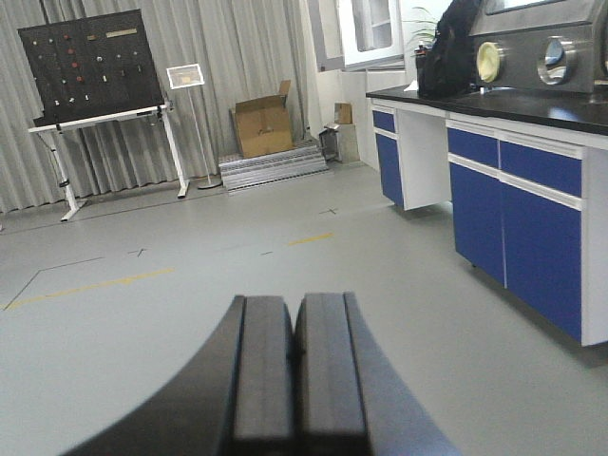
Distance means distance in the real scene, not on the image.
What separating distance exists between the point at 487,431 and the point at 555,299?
0.50m

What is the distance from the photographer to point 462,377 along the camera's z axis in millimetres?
1478

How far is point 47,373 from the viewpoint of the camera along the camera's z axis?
1.88m

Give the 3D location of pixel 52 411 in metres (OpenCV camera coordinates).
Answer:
(-0.835, 0.715, 1.643)

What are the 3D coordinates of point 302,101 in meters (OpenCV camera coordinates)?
(0.101, -1.115, 4.974)

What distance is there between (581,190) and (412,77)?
187.9cm

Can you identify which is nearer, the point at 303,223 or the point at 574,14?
the point at 574,14

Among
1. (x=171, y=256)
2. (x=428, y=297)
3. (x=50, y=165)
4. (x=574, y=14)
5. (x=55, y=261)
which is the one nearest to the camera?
(x=574, y=14)

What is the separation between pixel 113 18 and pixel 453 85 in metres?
3.03

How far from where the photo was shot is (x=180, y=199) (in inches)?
168.76

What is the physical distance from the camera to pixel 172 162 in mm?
4909

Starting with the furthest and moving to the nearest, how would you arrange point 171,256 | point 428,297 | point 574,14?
1. point 171,256
2. point 428,297
3. point 574,14

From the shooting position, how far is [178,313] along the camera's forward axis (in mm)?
2183

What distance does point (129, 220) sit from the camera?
3.84 m

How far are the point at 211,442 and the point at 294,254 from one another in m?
2.57

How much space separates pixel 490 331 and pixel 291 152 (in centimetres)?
307.4

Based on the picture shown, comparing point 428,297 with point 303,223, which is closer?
point 428,297

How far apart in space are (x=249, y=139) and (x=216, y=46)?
107.9cm

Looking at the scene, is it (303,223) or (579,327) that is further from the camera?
(303,223)

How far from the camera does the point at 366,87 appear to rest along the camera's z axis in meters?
3.94

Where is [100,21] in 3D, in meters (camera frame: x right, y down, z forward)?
(-1.580, -1.517, 3.881)

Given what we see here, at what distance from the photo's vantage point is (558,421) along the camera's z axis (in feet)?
4.12

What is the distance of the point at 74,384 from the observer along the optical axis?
1.78m
